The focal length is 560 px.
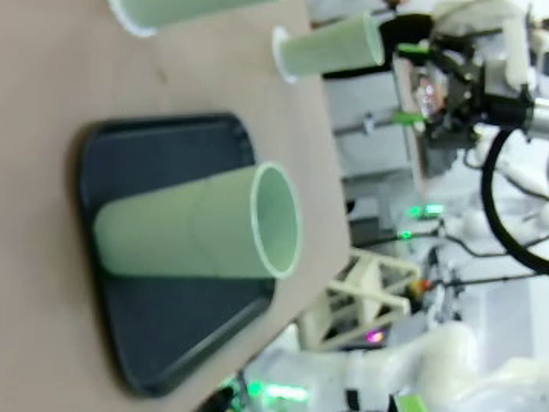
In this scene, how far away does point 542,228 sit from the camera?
220.6 centimetres

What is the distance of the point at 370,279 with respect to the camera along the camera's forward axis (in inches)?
87.33

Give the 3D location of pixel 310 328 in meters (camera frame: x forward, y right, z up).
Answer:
(2.280, 0.156, -0.503)

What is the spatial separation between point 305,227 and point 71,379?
566 mm

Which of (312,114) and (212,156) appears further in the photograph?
(312,114)

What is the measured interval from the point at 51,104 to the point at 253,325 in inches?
15.75

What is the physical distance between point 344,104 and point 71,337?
2.516 m

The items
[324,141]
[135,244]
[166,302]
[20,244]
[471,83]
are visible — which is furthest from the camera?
[324,141]

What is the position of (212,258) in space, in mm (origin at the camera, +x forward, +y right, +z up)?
(406, -45, -38)

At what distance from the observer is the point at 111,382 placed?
0.457 metres

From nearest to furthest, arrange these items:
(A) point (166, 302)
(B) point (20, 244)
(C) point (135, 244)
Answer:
(B) point (20, 244) → (C) point (135, 244) → (A) point (166, 302)

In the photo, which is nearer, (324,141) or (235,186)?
(235,186)

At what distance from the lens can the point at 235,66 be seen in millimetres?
757

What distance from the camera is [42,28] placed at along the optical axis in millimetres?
427

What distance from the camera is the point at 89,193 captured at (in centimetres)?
46.2

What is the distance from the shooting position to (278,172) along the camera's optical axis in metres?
0.437

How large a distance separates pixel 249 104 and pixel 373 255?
165.0 centimetres

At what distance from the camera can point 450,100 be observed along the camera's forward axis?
638 mm

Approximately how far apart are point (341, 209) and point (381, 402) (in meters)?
0.380

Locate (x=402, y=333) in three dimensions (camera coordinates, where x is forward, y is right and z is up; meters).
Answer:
(2.838, 0.680, -0.655)

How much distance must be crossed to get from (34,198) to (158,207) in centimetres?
9.8

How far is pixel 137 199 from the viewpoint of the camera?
451 mm
